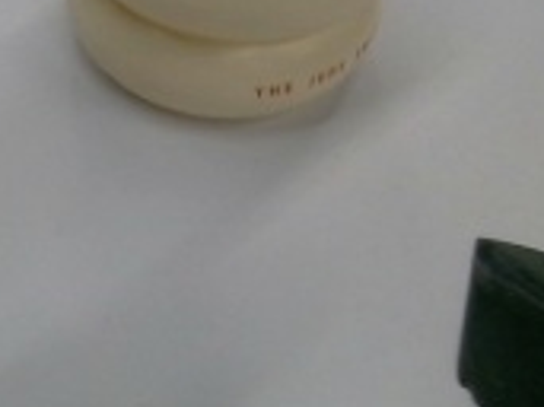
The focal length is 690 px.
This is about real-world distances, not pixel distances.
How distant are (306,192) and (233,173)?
2.3 cm

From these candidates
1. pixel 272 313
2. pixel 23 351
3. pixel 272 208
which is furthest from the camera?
pixel 272 208

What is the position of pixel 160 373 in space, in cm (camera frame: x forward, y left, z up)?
(17.5, 2.9, -4.4)

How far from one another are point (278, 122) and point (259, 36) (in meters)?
0.045

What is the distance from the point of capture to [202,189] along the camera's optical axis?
210 mm

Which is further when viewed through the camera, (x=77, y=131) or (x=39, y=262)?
(x=77, y=131)

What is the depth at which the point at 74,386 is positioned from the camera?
0.169 m

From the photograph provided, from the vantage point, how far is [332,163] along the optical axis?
0.226 m

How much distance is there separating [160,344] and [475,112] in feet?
0.447

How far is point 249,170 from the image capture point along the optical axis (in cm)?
21.8

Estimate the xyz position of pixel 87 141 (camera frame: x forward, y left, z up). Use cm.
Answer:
(21.2, 5.8, 2.0)

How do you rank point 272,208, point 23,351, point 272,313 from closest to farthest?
point 23,351 < point 272,313 < point 272,208

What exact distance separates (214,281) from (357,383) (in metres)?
0.046

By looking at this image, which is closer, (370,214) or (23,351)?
(23,351)

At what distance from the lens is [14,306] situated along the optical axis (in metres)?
0.177

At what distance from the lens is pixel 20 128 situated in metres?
0.210

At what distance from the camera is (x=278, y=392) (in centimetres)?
17.9

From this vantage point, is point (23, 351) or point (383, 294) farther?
point (383, 294)

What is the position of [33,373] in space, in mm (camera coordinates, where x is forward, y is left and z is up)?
(168, 61, -44)

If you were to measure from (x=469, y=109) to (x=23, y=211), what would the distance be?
15.2 centimetres

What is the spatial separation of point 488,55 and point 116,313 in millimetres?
166

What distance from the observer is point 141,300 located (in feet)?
0.609

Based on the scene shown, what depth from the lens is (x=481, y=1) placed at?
0.284 meters
